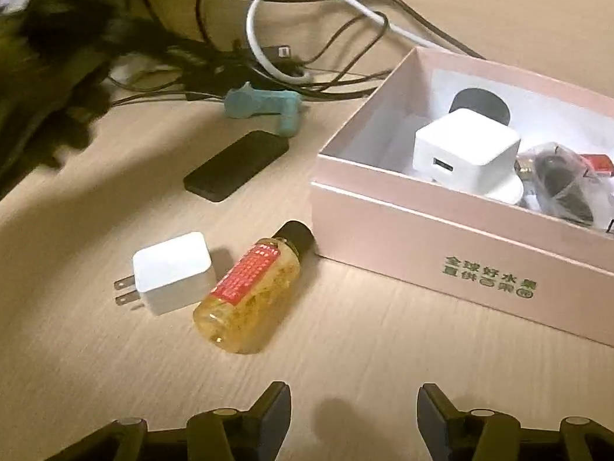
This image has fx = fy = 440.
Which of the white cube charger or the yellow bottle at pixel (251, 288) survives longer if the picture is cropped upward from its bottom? the white cube charger
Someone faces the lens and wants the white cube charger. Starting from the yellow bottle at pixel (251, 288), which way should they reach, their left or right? left
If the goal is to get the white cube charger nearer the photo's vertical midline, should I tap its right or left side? right
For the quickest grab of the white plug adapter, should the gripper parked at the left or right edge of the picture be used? left
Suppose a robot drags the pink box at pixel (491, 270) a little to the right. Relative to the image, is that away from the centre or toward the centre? away from the centre
